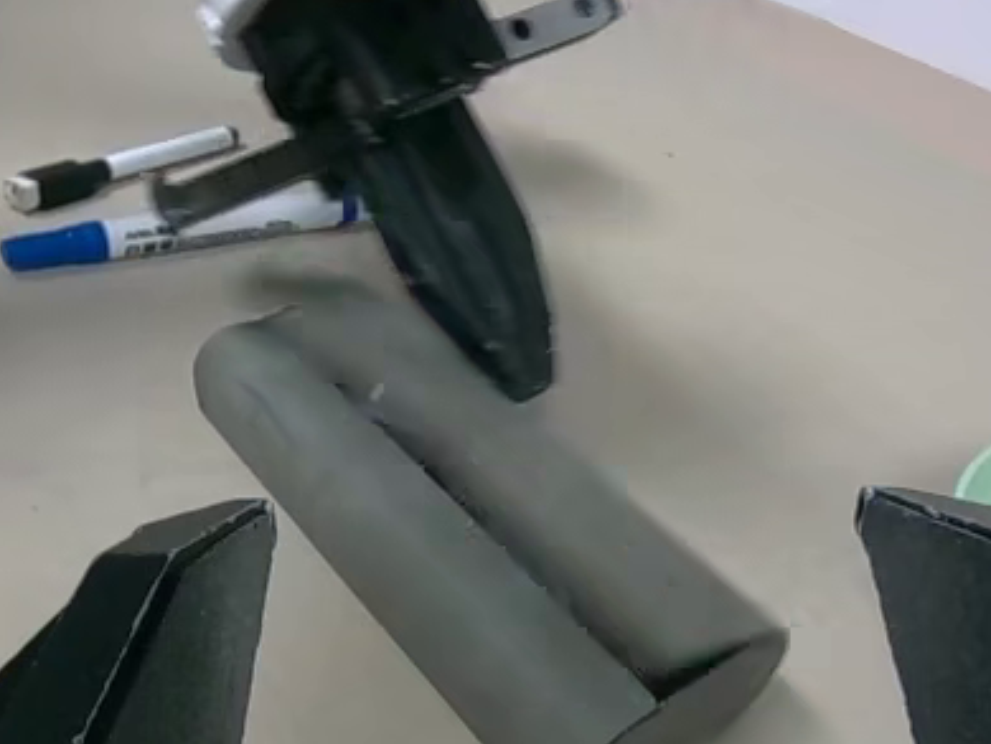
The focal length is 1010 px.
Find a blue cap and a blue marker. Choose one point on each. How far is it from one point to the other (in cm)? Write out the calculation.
Blue cap: pixel (77, 245), depth ≈ 31.6 cm
Blue marker: pixel (298, 209), depth ≈ 36.1 cm
Difference across the image ≈ 6.6 cm
Depth difference = 36.1 - 31.6 = 4.5 cm
Distance = √(difference across the image² + depth difference²) = √(6.6² + 4.5²) = 8.0 cm
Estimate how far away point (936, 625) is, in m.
0.09
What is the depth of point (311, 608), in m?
0.22
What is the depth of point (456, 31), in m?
0.24
